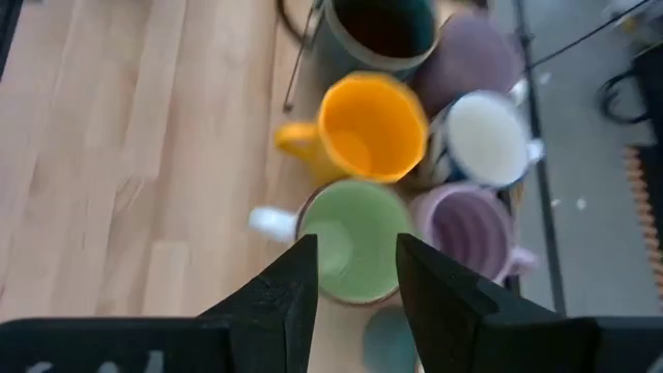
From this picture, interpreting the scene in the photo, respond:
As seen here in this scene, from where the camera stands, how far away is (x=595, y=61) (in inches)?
77.90

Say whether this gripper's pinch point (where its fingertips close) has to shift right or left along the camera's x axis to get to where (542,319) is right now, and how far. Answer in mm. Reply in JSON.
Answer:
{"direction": "right", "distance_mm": 25}

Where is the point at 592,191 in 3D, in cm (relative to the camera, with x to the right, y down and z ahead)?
(137.6, 1.3, 172.9)

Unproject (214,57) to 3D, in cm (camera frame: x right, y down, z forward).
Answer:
(-17.0, -19.6, 49.9)

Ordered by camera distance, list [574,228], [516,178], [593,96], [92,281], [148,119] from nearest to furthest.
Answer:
[516,178]
[92,281]
[148,119]
[574,228]
[593,96]

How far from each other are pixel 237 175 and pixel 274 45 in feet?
0.73

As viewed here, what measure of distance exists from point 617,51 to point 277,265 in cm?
281.5

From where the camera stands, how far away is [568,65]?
191.2 cm

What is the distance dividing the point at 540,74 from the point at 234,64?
1.93 metres

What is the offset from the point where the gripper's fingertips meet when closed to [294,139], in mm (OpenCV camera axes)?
(-37, -57, 151)

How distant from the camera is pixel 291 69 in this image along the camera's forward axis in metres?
0.53

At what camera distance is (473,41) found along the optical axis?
320mm

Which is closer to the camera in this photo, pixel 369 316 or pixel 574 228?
pixel 369 316

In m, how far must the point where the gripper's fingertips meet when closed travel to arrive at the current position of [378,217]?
0.14

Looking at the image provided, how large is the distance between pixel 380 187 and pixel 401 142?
0.06m

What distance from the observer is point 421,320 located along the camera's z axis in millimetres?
86

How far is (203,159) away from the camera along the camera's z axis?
45.9 cm

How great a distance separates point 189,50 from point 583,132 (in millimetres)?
2083

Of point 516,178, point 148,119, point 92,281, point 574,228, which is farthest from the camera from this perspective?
point 574,228

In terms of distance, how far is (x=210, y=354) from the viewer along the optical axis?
3.5 centimetres

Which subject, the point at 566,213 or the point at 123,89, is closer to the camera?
the point at 123,89

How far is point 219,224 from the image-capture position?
44.5cm

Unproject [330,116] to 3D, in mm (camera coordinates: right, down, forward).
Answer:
(2, -61, 285)

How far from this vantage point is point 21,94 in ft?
1.38

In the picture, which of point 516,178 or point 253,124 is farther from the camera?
point 253,124

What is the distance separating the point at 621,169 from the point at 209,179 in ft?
7.36

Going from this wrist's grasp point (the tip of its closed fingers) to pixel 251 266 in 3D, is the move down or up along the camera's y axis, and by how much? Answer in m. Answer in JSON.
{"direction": "down", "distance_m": 0.085}
